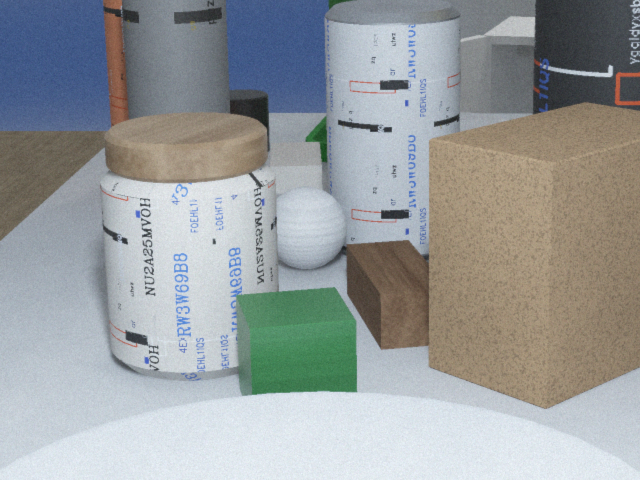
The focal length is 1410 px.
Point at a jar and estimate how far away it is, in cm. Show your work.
Position in the image: (186, 239)
Edges: (185, 113), (193, 380)
Span in pixels = √((193 - 185)² + (380 - 113)²) = 267 px
Physical span ≈ 10.8 cm
Distance = focal length · physical span / span in pixels = 1410 · 10.8 / 267 = 57.0 cm
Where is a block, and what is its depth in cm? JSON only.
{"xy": [390, 292], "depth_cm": 57.5}
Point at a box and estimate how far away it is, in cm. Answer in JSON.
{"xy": [537, 252], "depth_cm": 50.4}
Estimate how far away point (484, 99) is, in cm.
202.5
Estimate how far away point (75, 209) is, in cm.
80.1
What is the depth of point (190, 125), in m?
0.555
